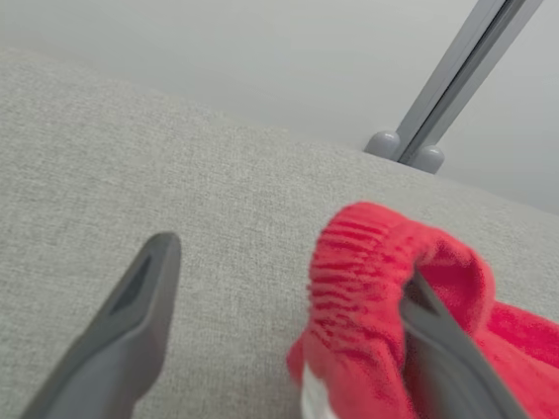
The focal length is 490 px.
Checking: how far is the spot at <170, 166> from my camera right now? about 26.7 centimetres
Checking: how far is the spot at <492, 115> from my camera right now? about 64.8 centimetres
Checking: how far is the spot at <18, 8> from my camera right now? about 57.9 centimetres
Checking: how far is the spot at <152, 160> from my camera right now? about 26.6 centimetres
